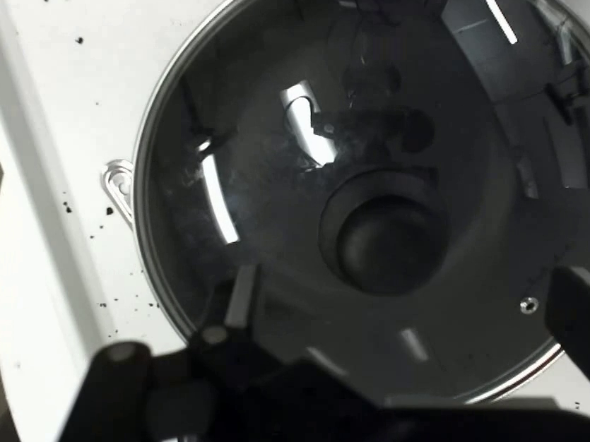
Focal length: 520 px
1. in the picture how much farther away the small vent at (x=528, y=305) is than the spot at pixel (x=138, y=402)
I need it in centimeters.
by 18.9 cm
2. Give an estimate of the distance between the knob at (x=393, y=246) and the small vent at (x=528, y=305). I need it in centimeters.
Around 12.9 cm.
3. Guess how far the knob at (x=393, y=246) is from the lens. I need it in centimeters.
Somewhere near 20.0 cm.
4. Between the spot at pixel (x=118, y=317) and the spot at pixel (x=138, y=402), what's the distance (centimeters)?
roughly 34.9 cm
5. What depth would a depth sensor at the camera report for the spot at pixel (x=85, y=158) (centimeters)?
It's about 38.4 cm away.
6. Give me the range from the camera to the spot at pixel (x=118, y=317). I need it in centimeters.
It's 42.1 cm away.
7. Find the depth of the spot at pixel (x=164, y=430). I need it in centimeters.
Looks like 11.3 cm.
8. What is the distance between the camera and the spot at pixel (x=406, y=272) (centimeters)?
Its depth is about 20.3 cm.
